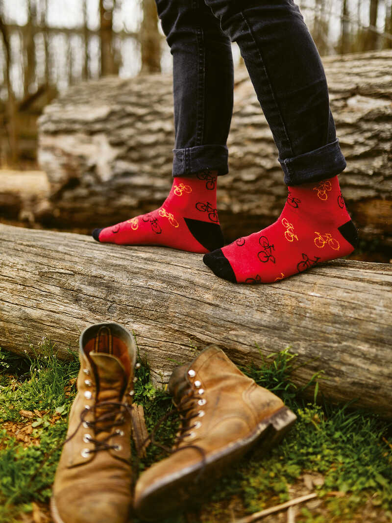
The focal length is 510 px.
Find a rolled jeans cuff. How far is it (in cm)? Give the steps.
Location: (314, 164)
Opposite edges: (284, 174), (343, 156)
Size in pixels = sqrt((343 - 284)^2 + (174 - 156)^2) = 62 px
Physical size: about 9.2 cm
Depth = focal length * physical size / size in pixels = 510 * 9.2 / 62 = 75.7 cm
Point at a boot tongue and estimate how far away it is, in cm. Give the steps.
Location: (108, 385)
Opposite edges: (108, 430), (109, 354)
Size in pixels = sqrt((109 - 108)^2 + (430 - 354)^2) = 76 px
Physical size: about 10.2 cm
Depth = focal length * physical size / size in pixels = 510 * 10.2 / 76 = 68.4 cm
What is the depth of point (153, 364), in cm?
82.8
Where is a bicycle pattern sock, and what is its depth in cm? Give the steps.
Location: (291, 238)
Opposite edges: (217, 275), (345, 209)
Size in pixels = sqrt((345 - 217)^2 + (275 - 209)^2) = 144 px
Physical size: about 23.7 cm
Depth = focal length * physical size / size in pixels = 510 * 23.7 / 144 = 83.9 cm
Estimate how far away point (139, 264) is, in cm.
92.2
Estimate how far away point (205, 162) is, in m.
0.882
